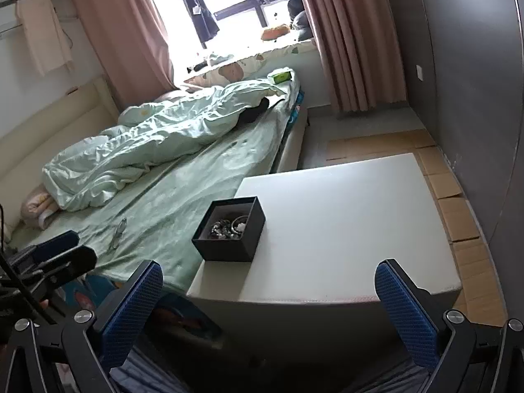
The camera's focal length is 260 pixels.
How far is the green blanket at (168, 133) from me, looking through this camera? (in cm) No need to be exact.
Estimated at 101 cm.
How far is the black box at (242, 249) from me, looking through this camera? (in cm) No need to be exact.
Estimated at 42 cm.
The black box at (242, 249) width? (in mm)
It's about 125 mm across.
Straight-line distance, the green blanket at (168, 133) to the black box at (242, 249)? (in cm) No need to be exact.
That's roughly 78 cm.
